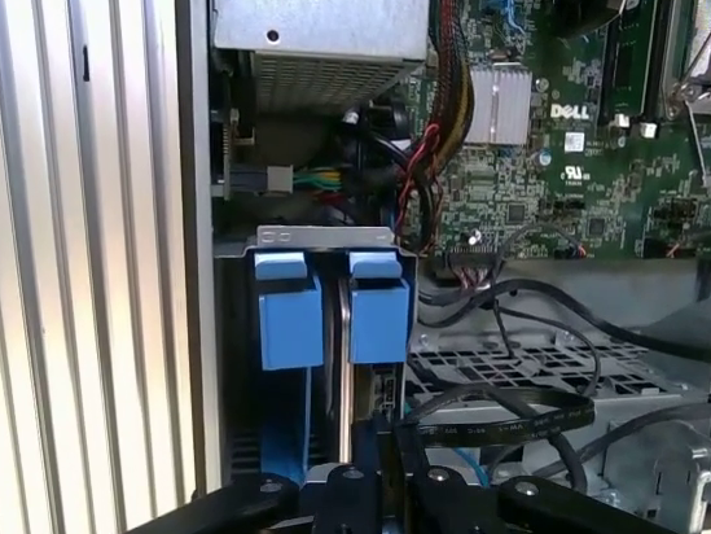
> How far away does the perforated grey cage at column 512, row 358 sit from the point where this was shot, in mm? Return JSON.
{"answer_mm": 317}
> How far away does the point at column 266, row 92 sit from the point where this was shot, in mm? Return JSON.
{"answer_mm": 212}
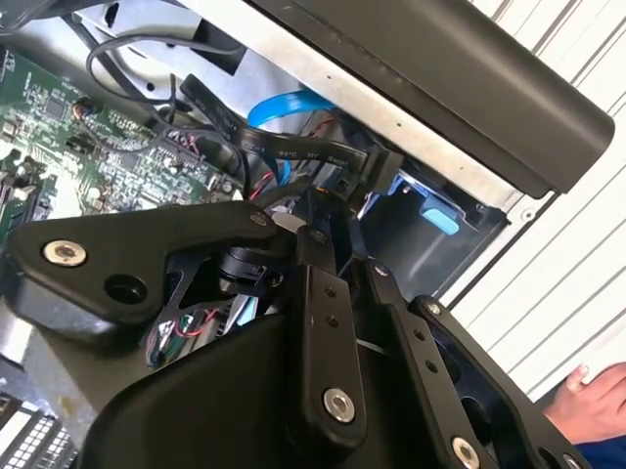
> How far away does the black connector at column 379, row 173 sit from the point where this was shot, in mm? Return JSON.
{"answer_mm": 123}
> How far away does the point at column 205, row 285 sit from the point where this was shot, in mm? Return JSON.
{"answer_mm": 106}
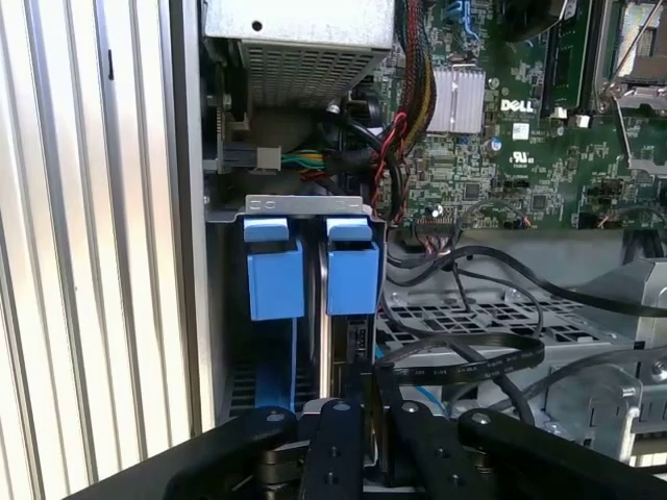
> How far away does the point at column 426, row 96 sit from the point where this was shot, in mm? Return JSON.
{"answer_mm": 222}
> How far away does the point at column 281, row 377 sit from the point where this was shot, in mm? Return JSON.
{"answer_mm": 249}
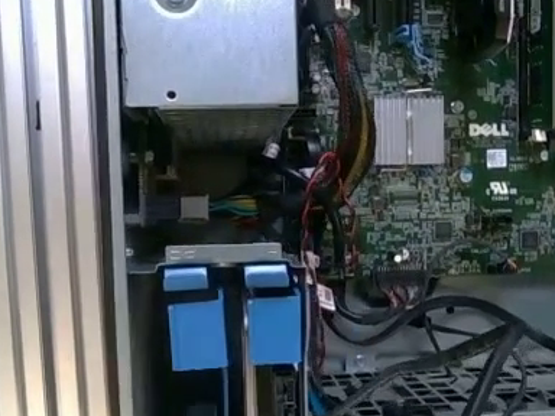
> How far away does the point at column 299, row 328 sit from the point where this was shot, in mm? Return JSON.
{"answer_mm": 219}
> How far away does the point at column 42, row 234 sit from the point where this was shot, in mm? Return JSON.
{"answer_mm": 364}
